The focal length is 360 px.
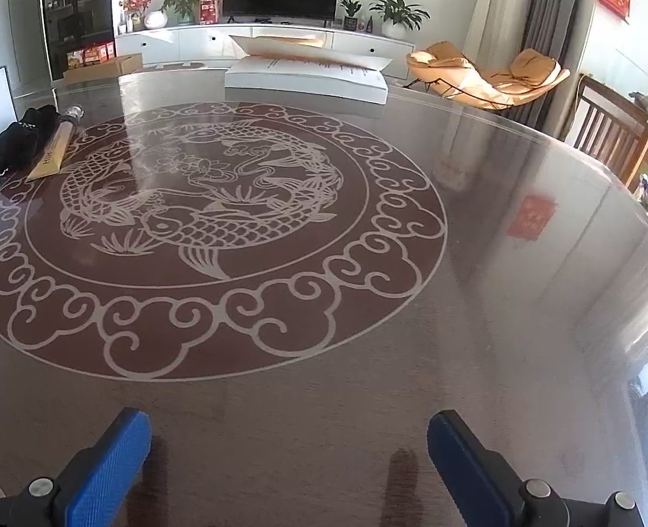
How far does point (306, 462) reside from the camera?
10.8 cm

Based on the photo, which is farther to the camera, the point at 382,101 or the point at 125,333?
the point at 382,101

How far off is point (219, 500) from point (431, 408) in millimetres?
88

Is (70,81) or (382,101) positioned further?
(70,81)

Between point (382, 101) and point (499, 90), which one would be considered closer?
point (382, 101)

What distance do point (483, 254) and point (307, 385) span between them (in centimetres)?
14.6

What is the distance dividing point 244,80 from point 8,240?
333 millimetres

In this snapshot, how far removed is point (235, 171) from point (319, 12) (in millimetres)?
2786

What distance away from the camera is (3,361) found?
10.9cm

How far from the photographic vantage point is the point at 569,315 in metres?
0.19

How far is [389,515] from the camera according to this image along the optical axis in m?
0.10

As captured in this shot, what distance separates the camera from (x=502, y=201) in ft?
0.90

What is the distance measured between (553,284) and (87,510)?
264mm

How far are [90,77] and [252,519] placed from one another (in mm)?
3168

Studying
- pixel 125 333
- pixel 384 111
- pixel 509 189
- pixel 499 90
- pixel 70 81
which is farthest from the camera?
pixel 70 81

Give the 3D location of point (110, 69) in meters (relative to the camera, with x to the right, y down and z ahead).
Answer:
(-1.574, -1.592, 2.110)

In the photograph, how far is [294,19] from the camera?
2328mm

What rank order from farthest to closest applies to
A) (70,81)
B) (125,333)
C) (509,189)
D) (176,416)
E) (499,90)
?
(70,81) > (499,90) > (509,189) > (125,333) > (176,416)

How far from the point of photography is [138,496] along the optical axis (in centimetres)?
8.7

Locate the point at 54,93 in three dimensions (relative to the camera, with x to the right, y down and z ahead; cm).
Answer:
(-45.0, -32.2, 43.7)

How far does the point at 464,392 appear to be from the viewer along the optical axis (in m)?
0.14

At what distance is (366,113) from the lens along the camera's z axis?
1.231 ft

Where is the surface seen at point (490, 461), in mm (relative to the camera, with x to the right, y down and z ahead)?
(46, 50, 76)
